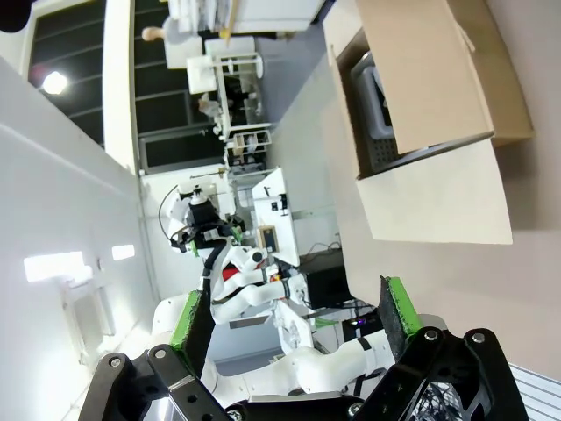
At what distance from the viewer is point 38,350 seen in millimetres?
1607

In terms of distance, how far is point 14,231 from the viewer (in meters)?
1.644

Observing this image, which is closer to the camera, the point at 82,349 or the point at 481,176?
the point at 481,176

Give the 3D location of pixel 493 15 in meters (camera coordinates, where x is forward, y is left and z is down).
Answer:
(0.316, -0.299, -0.288)

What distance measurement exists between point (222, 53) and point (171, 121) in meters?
1.790

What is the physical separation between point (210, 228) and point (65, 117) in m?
3.009

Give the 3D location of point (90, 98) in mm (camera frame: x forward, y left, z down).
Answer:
(4434, 3285, -1999)

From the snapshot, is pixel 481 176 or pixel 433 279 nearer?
pixel 481 176

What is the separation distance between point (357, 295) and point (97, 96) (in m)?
5.399

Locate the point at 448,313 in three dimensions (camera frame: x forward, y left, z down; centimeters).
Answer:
(53.2, -31.2, 18.4)

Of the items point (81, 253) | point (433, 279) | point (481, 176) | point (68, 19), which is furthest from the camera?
point (68, 19)

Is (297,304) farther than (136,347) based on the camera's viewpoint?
No

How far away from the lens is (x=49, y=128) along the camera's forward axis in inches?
89.41

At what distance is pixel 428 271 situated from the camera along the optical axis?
1.934 ft

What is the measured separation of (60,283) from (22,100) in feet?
5.099

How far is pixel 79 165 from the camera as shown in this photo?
115.91 inches

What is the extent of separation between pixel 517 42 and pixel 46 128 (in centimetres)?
316.7

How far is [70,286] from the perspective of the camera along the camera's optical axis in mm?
2371

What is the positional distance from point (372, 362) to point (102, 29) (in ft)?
20.717

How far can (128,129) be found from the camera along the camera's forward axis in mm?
4676

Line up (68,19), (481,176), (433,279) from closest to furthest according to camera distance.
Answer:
(481,176) < (433,279) < (68,19)

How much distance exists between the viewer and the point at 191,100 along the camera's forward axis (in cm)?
507.5

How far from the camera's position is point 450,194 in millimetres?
376
